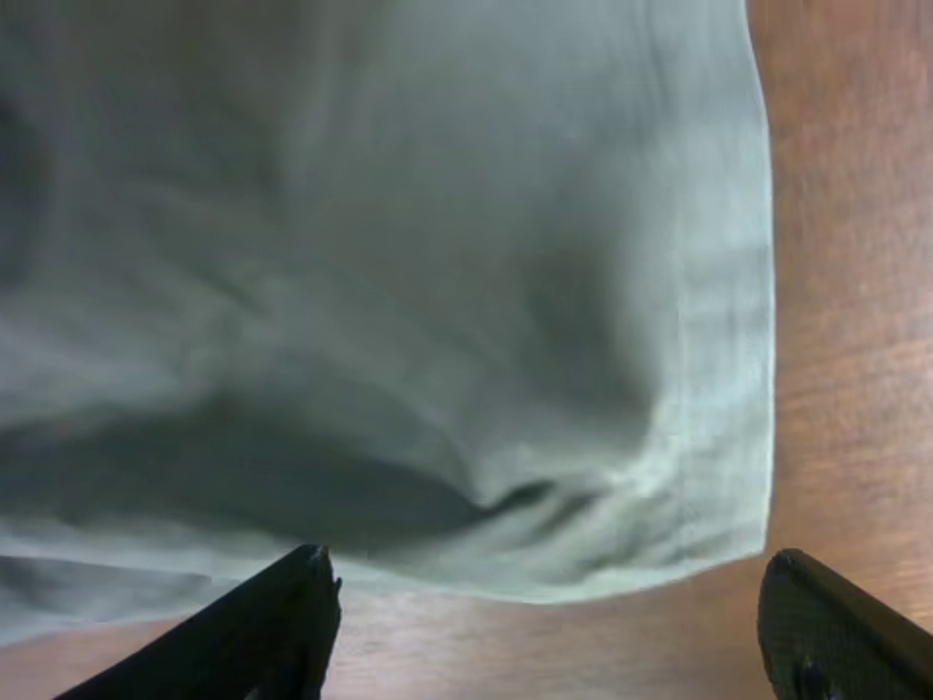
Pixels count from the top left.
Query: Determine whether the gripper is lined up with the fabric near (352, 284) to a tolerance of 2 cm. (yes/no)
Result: no
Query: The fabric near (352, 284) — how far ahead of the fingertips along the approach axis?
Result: Approx. 6.7 cm.
